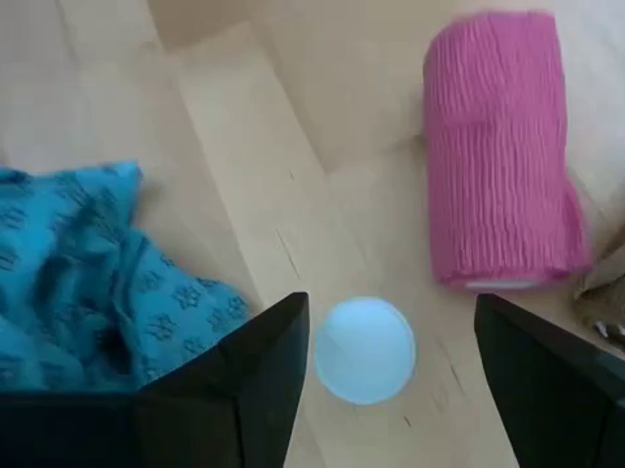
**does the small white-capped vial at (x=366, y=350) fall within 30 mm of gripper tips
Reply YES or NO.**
YES.

